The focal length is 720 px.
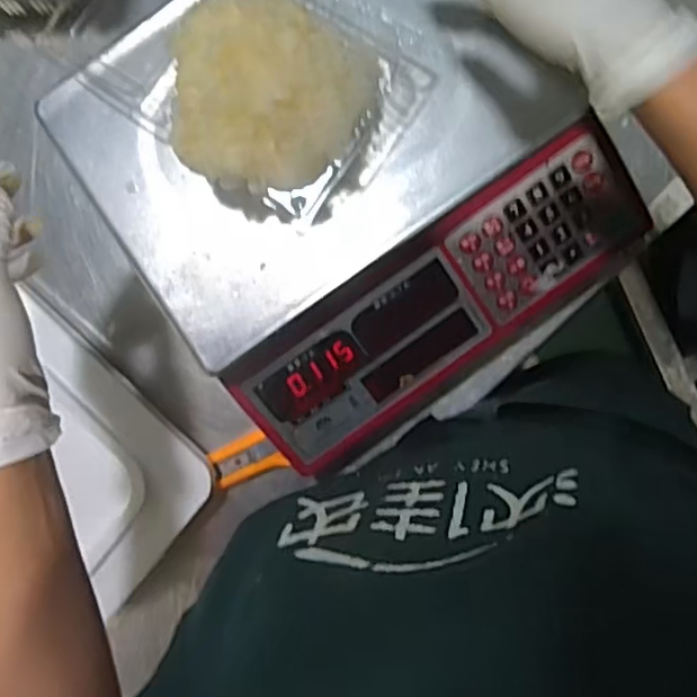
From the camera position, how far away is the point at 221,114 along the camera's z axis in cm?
37.2

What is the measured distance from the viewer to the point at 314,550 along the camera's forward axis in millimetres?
332

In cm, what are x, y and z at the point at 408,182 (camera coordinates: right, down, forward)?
(3.6, -10.3, 43.5)

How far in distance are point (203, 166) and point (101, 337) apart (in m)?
0.225

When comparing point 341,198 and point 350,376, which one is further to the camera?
point 350,376

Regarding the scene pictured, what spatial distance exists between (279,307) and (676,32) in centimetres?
25.6

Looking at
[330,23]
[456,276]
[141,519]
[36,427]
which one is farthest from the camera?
[141,519]

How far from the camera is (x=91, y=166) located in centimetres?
45.1

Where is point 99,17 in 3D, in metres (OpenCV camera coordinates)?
(-0.203, -0.270, 0.547)

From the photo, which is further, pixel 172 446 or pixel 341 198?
pixel 172 446

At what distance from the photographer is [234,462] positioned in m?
0.547

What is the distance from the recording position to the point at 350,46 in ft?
1.352

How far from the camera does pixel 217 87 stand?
0.368m

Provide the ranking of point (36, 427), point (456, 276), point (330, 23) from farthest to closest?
1. point (456, 276)
2. point (330, 23)
3. point (36, 427)

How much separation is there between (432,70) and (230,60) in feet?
0.443

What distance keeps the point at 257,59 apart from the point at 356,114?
0.066 meters

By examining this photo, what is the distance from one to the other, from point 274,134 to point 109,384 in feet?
0.830

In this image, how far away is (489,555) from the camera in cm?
29.7

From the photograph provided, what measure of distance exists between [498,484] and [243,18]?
27.5 cm

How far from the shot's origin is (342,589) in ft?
0.996

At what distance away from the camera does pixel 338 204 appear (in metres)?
0.441

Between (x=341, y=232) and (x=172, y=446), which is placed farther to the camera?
(x=172, y=446)

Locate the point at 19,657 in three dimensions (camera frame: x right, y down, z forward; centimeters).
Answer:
(-15.6, 14.4, 34.8)
